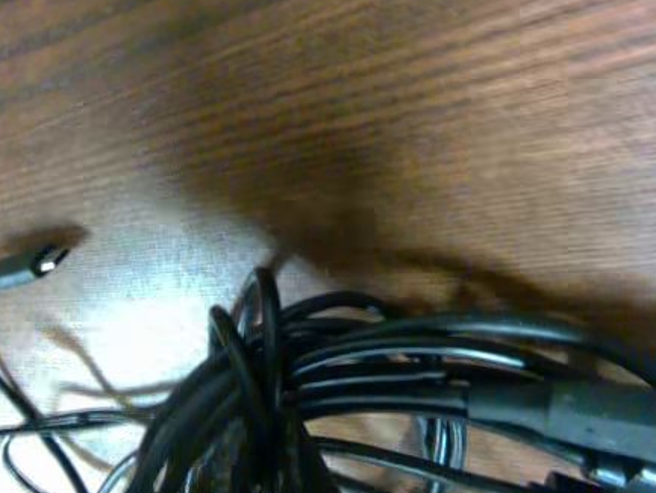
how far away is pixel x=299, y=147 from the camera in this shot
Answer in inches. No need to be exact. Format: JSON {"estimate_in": 4}
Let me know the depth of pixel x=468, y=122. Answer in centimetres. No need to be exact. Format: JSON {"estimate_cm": 9}
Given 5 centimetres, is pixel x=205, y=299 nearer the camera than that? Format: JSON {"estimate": false}
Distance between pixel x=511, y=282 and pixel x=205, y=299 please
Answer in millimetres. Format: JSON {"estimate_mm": 74}
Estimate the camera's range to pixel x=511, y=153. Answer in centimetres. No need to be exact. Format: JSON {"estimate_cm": 9}
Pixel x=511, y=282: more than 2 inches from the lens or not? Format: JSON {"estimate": true}
